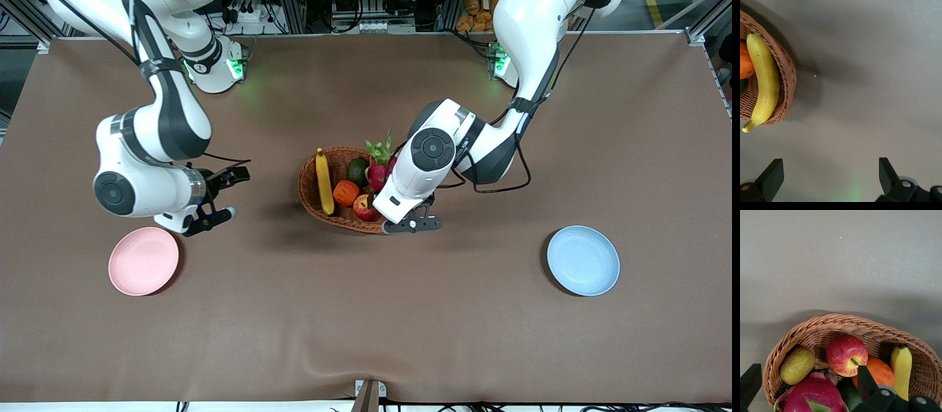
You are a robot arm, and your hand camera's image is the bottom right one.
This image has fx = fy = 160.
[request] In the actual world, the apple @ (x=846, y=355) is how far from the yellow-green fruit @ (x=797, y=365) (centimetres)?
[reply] 8.3cm.
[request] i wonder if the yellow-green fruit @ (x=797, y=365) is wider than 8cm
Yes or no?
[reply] No.
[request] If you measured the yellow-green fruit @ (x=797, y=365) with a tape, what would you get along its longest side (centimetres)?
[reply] 6.5cm.
